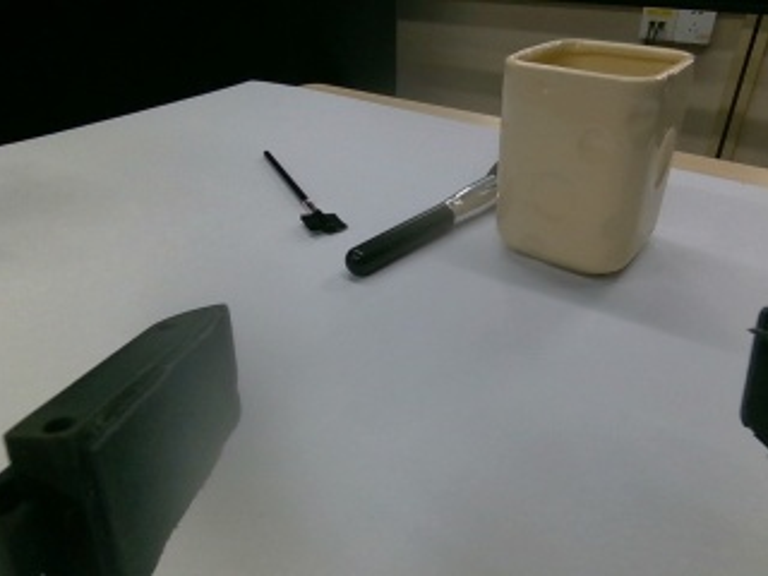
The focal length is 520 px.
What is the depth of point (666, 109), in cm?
24.6
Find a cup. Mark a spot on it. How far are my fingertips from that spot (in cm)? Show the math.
Where the fingertips would meet: pixel (482, 317), depth ≈ 11.2 cm
Cup: pixel (596, 94), depth ≈ 23.7 cm
Forward = object depth − fingertip depth = 23.7 − 11.2 = 12.5 cm
Right of the fingertips ≈ 6.2 cm
Down from the fingertips ≈ -9.4 cm
Total distance = √(forward² + right² + down²) = √(12.5² + 6.2² + (-9.4)²) = 16.8 cm
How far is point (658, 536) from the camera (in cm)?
17.0
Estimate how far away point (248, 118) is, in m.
0.546
